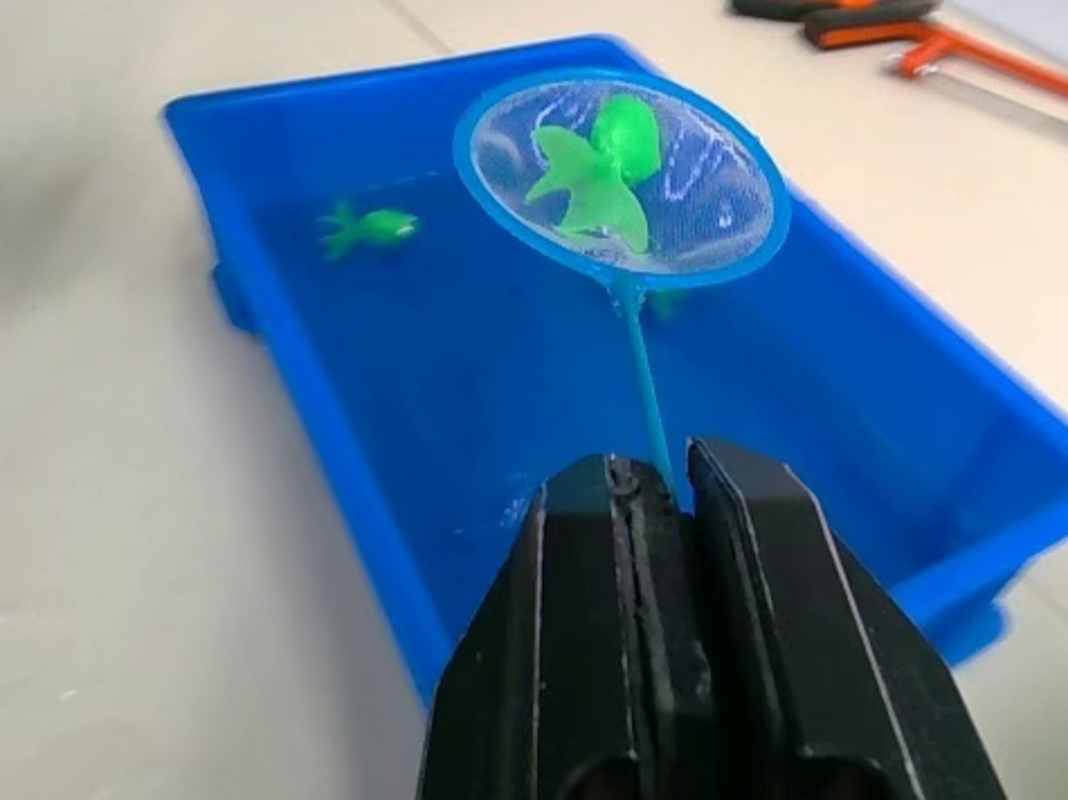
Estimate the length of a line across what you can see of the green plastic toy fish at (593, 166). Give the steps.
True size ~ 2.3 cm
Edge pixels: (548, 159), (650, 176)
Size in the image = sqrt((650 - 548)**2 + (176 - 159)**2) = 103 px
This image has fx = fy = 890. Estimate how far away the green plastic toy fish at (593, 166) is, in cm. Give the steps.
Distance from the camera = focal length * true size / size in the image = 890 * 2.3 / 103 = 19.9 cm
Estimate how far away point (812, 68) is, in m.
0.596
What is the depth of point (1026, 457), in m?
0.267
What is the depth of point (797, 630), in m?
0.062
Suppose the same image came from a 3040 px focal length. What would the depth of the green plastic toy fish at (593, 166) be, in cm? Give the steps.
Distance from the camera = focal length * true size / size in the image = 3040 * 2.3 / 103 = 67.9 cm
